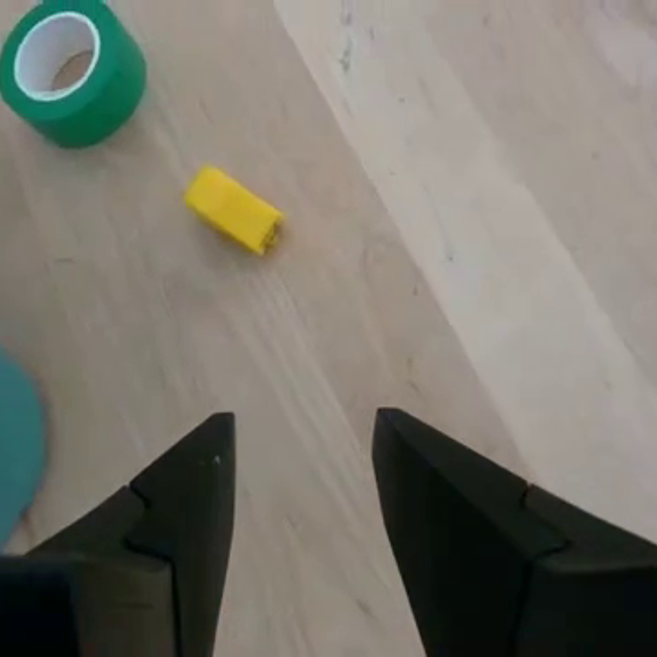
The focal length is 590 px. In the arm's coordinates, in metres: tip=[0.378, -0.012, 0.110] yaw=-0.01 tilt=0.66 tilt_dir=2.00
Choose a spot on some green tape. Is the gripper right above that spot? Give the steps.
Green tape: pixel (81, 112)
Going straight down, the gripper lands at: (375, 450)
Offset right in the picture ~ -0.112 m
Offset up in the picture ~ 0.142 m
Picture right, in the arm's axes = (cos(yaw), sin(yaw)) = (cos(-0.01), sin(-0.01)) = (1.000, -0.010)
Picture up, in the arm's axes = (-sin(yaw), cos(yaw)) = (0.010, 1.000)
Move = offset right * picture right + offset up * picture up = -0.112 * (1.000, -0.010) + 0.142 * (0.010, 1.000) = (-0.111, 0.143) m
Target = tip + move = (0.378, -0.012) + (-0.111, 0.143) = (0.267, 0.131) m
Distance to move = sqrt((-0.111)**2 + 0.143**2) = 0.181 m
Lined up (within 0.02 m)? 0.181 >= 0.02, so no
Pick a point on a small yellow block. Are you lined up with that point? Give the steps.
Small yellow block: pixel (238, 212)
Going straight down, the gripper lands at: (375, 450)
Offset right in the picture ~ -0.044 m
Offset up in the picture ~ 0.089 m
Picture right, in the arm's axes = (cos(yaw), sin(yaw)) = (cos(-0.01), sin(-0.01)) = (1.000, -0.010)
Picture up, in the arm's axes = (-sin(yaw), cos(yaw)) = (0.010, 1.000)
Move = offset right * picture right + offset up * picture up = -0.044 * (1.000, -0.010) + 0.089 * (0.010, 1.000) = (-0.043, 0.089) m
Target = tip + move = (0.378, -0.012) + (-0.043, 0.089) = (0.335, 0.077) m
Distance to move = sqrt((-0.043)**2 + 0.089**2) = 0.099 m
Lined up (within 0.02 m)? 0.099 >= 0.02, so no
